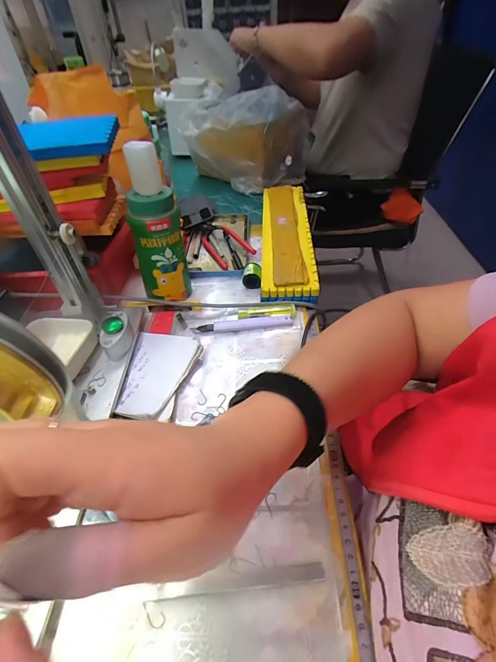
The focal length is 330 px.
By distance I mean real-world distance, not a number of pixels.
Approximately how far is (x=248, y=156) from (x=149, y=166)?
0.362m

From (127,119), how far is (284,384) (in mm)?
441

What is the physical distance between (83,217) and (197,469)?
1.142 ft

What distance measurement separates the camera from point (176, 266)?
0.443 metres

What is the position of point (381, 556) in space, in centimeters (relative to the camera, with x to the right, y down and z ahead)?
(9.4, 15.9, 23.5)

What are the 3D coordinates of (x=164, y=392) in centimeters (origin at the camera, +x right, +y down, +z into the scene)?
(-8.9, 6.5, 35.5)

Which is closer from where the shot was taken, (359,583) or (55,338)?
(359,583)

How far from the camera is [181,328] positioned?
44.5 cm

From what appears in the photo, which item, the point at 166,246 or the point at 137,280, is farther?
the point at 137,280

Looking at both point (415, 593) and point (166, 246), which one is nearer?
point (415, 593)

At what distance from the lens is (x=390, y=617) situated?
0.683 ft

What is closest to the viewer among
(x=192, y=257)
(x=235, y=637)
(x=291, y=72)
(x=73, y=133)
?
(x=235, y=637)

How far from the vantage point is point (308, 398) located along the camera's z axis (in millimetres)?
209

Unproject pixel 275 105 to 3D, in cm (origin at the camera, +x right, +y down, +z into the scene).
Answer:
(5.1, -41.8, 61.6)

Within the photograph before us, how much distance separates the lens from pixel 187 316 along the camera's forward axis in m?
0.462

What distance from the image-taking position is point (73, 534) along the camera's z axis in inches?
4.21

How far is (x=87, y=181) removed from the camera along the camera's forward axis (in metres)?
0.382

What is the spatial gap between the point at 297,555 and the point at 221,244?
461 mm

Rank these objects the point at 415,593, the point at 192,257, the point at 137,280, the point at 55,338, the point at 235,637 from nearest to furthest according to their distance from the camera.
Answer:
the point at 415,593 < the point at 235,637 < the point at 55,338 < the point at 137,280 < the point at 192,257

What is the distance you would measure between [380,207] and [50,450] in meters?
1.107

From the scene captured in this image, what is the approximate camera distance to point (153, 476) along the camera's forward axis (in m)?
0.119

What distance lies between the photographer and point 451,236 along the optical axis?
1.392 metres

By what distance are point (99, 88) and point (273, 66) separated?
19.11 inches
